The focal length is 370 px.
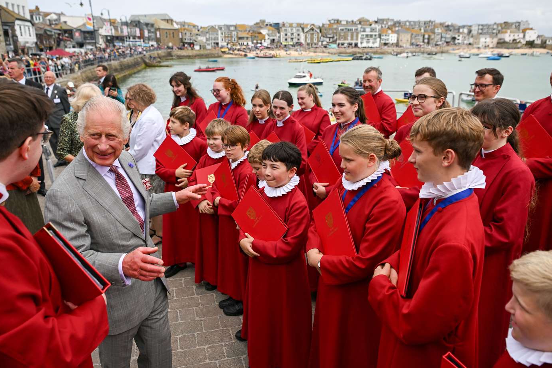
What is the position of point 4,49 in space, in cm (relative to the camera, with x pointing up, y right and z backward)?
(1495, -3019, -4135)

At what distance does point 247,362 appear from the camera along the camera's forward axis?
351 cm

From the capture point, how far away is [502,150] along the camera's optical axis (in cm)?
282

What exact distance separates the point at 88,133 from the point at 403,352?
229cm

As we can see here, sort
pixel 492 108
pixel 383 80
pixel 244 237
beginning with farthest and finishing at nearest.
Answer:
1. pixel 383 80
2. pixel 244 237
3. pixel 492 108

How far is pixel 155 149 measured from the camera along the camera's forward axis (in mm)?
5350

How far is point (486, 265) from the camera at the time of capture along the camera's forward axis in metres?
2.85

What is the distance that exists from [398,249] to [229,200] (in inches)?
77.5

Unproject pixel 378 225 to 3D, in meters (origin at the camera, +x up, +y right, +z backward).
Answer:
(-0.28, 0.69, -2.51)

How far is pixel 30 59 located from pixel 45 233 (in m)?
29.0

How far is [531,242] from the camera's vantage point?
4.14m

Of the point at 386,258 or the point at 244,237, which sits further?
the point at 244,237

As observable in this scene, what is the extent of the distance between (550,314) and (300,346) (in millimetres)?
2243

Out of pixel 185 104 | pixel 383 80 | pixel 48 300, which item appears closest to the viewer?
pixel 48 300

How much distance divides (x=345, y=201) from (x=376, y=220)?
31 cm

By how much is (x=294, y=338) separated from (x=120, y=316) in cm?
145

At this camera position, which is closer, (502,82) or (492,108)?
(492,108)

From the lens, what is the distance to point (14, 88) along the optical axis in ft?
4.75

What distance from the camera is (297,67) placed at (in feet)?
260

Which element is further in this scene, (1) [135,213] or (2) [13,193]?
(2) [13,193]

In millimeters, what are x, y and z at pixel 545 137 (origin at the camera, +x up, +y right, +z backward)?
(466, 2694, -3727)

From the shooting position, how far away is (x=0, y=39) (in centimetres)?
4102

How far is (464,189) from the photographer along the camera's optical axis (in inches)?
76.3
